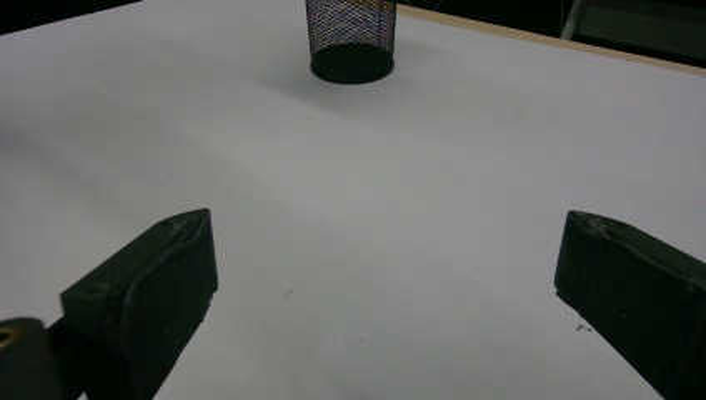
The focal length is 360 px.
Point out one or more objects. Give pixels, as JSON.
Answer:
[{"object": "mesh cup", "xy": [350, 37]}]

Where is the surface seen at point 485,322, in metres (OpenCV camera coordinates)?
(0.061, 0.057, 0.166)

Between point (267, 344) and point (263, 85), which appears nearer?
point (267, 344)

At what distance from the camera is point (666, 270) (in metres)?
0.07

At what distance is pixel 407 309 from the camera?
0.17 meters

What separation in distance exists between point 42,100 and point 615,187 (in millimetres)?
464

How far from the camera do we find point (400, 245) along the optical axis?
7.85 inches

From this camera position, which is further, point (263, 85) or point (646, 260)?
point (263, 85)

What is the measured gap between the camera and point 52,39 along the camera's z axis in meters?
0.43

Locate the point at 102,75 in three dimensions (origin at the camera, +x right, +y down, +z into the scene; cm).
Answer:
(-24.9, -12.3, 35.8)

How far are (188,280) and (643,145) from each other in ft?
1.02

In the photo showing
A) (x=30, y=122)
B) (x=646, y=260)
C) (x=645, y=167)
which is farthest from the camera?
(x=30, y=122)

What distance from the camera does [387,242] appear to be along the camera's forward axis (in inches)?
7.93

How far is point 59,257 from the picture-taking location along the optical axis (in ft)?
0.65

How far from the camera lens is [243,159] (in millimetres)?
257

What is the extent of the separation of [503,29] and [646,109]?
0.25 meters

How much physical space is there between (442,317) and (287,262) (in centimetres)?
8.3

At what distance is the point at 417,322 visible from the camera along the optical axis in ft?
0.55
